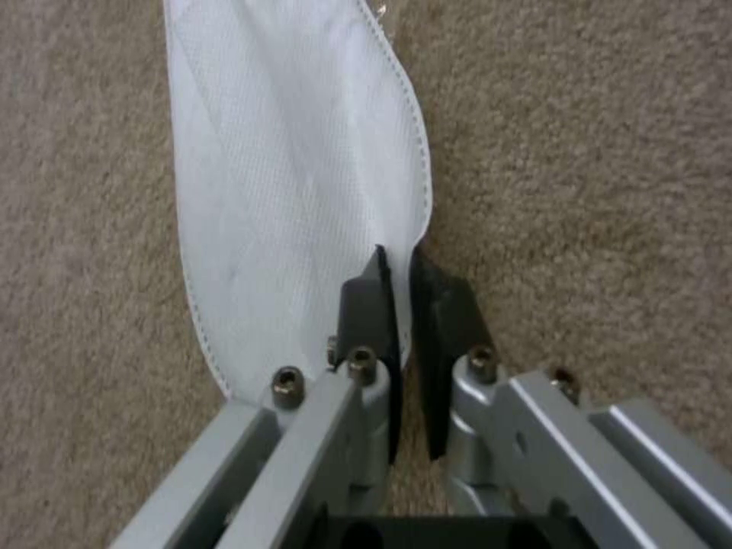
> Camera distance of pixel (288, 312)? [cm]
Around 14.2 centimeters.
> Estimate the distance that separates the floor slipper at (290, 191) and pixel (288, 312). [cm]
About 3.6 centimeters, straight-line.
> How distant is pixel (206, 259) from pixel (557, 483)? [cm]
The distance is about 13.5 centimeters.
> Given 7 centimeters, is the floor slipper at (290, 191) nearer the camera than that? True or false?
false
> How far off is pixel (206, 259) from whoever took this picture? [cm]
Depth: 15.1 centimeters.
